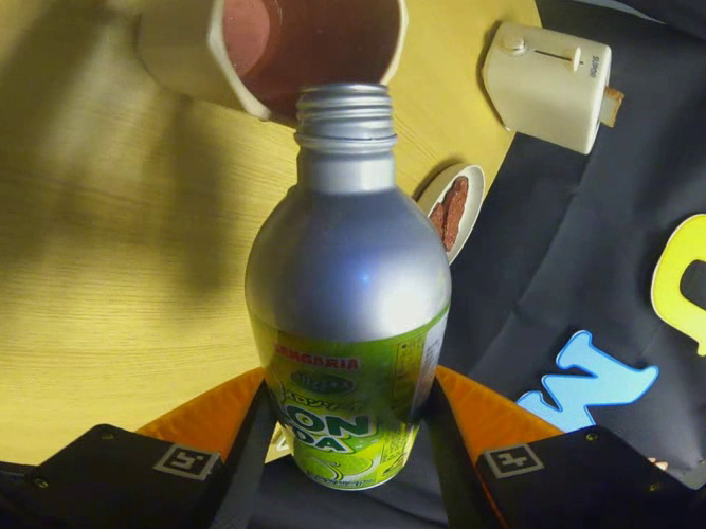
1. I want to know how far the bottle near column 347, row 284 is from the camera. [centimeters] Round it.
8 cm
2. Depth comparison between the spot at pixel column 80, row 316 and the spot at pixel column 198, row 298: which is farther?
the spot at pixel column 198, row 298
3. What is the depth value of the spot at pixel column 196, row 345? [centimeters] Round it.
28 cm
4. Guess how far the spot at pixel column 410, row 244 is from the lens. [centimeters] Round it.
9 cm
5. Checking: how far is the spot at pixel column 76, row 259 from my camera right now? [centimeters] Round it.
18 cm
